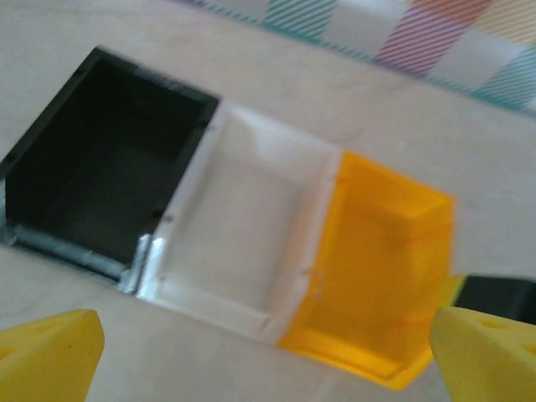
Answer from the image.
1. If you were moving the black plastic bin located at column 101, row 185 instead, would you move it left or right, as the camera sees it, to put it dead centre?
right
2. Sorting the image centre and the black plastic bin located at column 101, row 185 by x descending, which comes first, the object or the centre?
the centre
